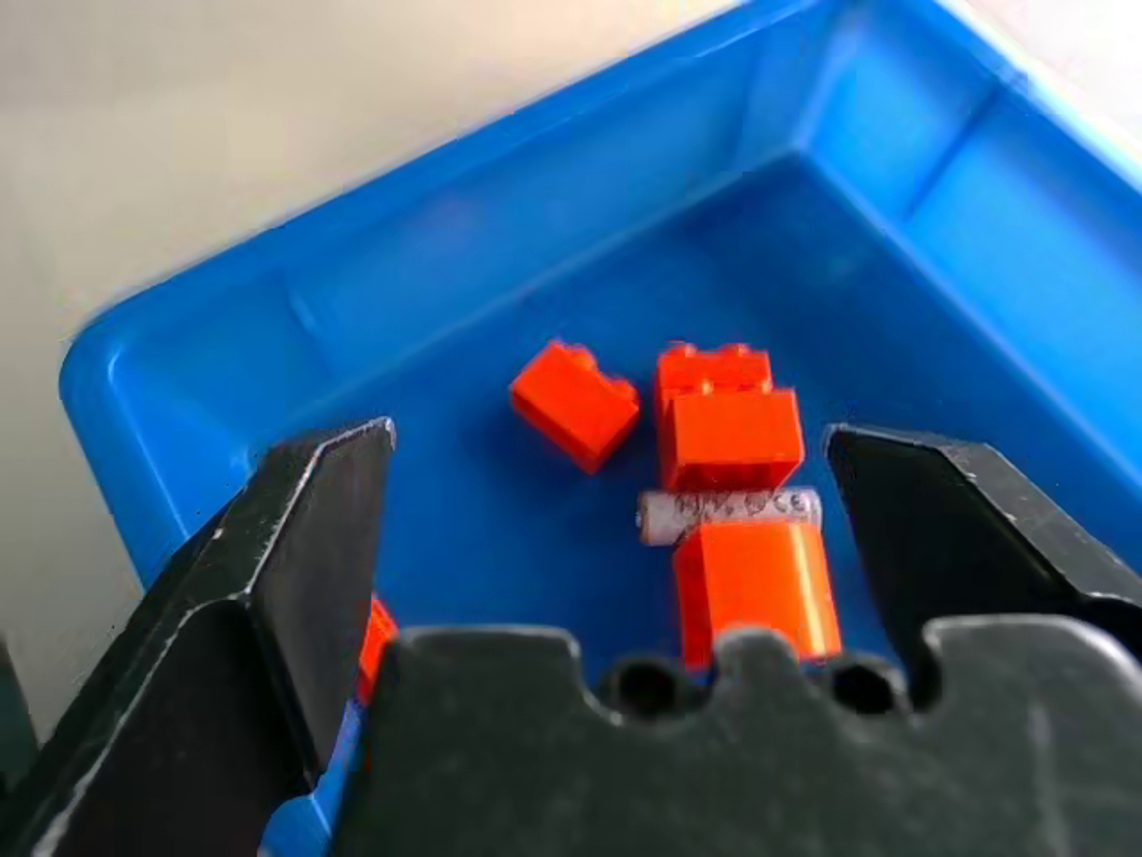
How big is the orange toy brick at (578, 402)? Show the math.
Physical size ≈ 3.2 cm
Edges: (532, 362), (621, 440)
Apparent size = sqrt((621 - 532)^2 + (440 - 362)^2) = 118 px
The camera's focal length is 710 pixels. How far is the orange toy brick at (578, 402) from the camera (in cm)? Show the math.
Distance from the camera = focal length * physical size / apparent size = 710 * 3.2 / 118 = 19.3 cm
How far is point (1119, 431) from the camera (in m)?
0.19
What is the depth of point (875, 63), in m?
0.21
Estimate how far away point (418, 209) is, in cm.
17.2
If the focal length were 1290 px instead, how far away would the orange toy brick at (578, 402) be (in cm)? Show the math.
Distance from the camera = focal length * physical size / apparent size = 1290 * 3.2 / 118 = 35.0 cm
